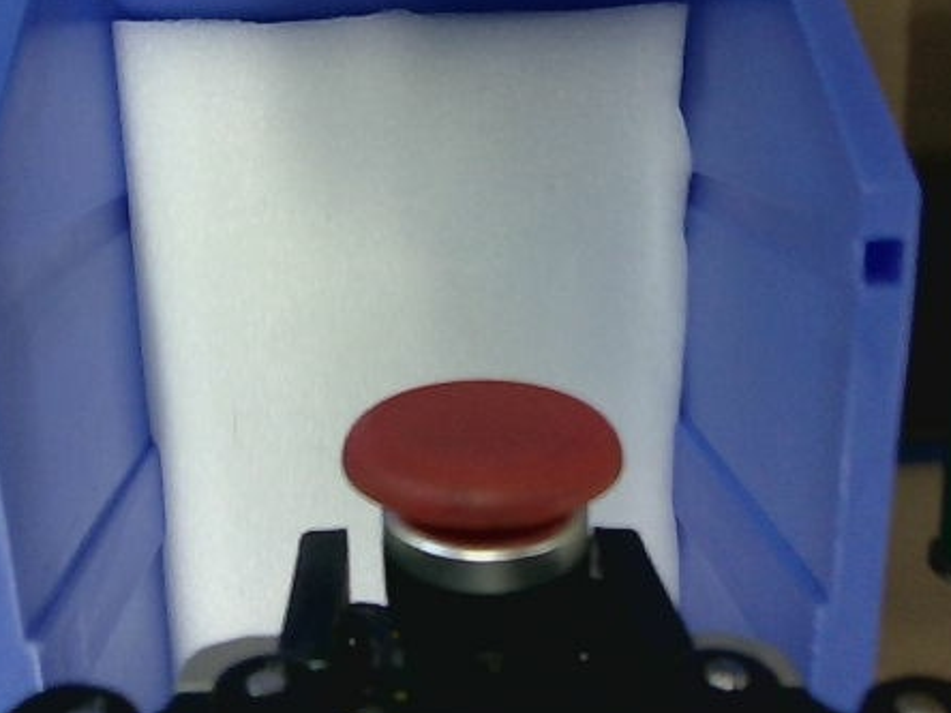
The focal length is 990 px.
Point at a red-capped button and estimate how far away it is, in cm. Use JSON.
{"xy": [465, 457], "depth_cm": 14.0}
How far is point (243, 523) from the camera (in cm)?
32.5
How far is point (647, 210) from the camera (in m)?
0.305
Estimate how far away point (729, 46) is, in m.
0.266
